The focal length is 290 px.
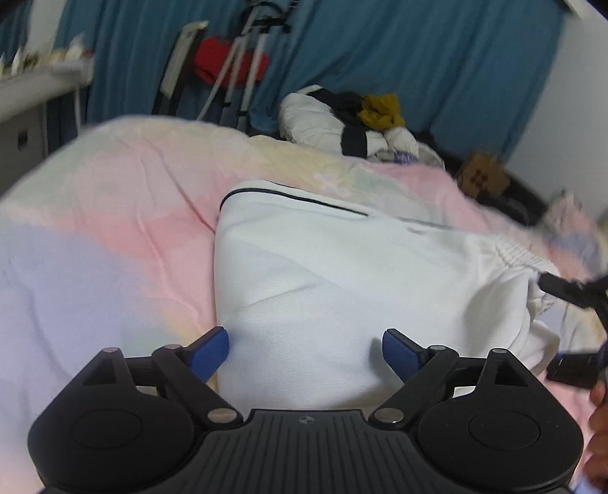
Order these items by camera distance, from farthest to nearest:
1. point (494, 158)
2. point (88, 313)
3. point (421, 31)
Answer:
point (494, 158), point (421, 31), point (88, 313)

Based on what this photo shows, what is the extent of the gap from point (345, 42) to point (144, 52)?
3.618 ft

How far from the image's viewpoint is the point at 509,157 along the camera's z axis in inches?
69.14

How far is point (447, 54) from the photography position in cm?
130.7

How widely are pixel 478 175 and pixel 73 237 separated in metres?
1.981

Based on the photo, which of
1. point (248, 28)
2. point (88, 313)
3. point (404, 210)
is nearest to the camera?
point (88, 313)

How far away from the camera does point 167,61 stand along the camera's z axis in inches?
46.35

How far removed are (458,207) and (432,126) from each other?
1.279 meters

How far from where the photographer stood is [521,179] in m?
1.627

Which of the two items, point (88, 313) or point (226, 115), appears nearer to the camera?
point (88, 313)

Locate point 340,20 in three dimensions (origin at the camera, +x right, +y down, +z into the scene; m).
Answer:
(0.187, -1.231, 1.172)

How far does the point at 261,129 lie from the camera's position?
4.546 ft

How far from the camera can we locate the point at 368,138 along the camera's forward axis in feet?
3.865

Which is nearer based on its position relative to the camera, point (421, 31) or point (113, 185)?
point (113, 185)

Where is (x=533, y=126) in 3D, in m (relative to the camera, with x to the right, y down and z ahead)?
(1.727, -0.958, 1.506)

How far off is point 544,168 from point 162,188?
2.208 metres

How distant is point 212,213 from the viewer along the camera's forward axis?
0.350 meters

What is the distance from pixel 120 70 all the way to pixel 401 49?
1603mm

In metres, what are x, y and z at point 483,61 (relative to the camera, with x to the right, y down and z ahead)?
(1.168, -1.257, 1.312)

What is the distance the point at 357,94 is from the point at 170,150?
1213 mm

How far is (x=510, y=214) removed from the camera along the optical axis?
1.162 meters

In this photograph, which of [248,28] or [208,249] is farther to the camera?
[248,28]

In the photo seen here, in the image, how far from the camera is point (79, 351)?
155 millimetres
